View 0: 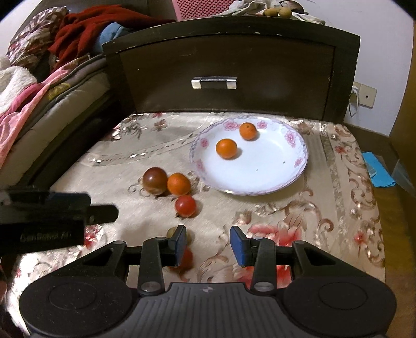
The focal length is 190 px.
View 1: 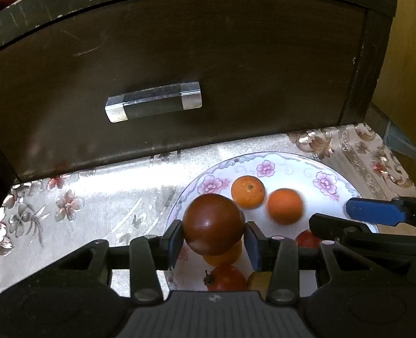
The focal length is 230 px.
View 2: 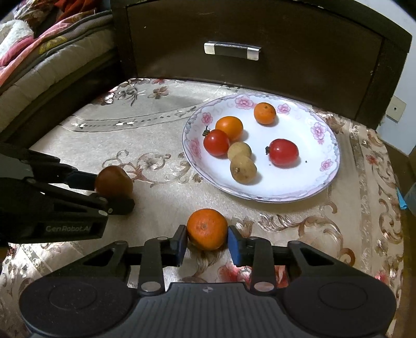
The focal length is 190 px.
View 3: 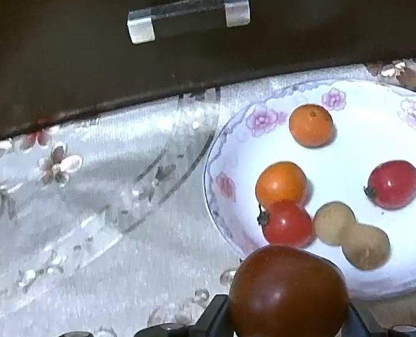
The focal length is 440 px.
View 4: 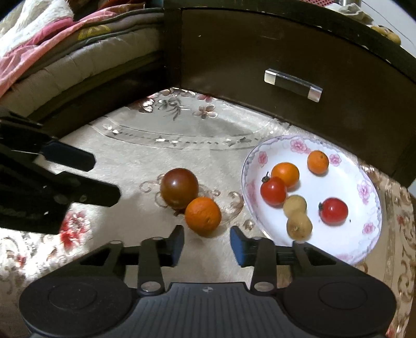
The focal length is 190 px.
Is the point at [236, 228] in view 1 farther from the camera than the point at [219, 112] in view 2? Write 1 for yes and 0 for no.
0
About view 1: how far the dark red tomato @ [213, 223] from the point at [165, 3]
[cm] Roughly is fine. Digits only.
17
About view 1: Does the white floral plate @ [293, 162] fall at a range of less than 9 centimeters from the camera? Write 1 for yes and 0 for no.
0
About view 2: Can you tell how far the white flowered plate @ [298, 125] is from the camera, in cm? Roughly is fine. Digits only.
23
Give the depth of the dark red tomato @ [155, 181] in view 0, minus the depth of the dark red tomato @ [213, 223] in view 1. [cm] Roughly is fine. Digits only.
14
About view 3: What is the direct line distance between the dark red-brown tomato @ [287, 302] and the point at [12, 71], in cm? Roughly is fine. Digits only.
31
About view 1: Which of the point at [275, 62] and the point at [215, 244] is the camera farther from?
point at [275, 62]
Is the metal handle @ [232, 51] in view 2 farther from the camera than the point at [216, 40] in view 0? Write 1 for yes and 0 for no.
0
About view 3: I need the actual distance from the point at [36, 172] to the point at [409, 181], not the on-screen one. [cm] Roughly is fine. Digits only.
28
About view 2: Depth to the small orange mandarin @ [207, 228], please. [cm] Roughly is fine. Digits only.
13
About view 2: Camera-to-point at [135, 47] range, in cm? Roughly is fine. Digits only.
31
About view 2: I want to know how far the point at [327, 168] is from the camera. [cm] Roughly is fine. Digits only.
17
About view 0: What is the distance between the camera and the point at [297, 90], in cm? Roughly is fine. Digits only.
31
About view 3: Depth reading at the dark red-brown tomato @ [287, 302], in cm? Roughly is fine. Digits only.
12
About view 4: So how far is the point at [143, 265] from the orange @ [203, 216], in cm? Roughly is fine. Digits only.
10
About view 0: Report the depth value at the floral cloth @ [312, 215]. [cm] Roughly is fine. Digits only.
23
